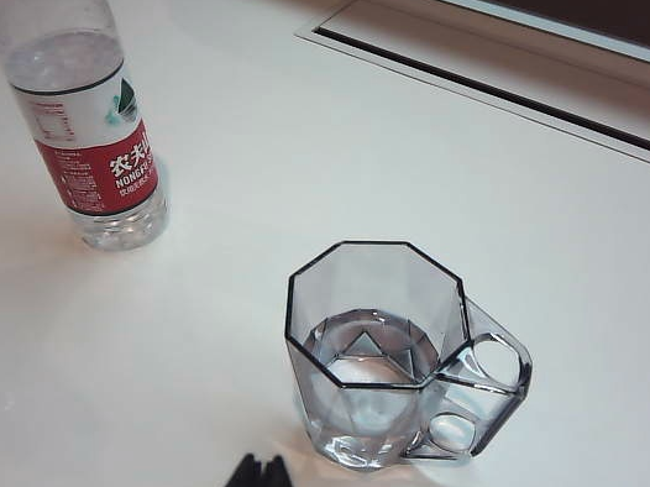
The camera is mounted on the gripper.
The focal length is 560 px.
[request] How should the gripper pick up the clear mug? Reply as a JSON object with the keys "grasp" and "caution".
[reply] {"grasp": "hold it by the handle", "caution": "keep it upright and move slowly so the liquid inside does not spill"}
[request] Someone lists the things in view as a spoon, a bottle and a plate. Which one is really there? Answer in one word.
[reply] Bottle
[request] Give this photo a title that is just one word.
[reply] Hydration
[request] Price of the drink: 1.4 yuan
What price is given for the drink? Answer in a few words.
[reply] 1.4 yuan
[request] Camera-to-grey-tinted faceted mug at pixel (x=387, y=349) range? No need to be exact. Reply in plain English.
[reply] The camera is 31 cm from the grey-tinted faceted mug at pixel (x=387, y=349).
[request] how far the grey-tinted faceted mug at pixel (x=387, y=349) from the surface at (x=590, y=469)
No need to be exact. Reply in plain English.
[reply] They're about 12 cm apart.
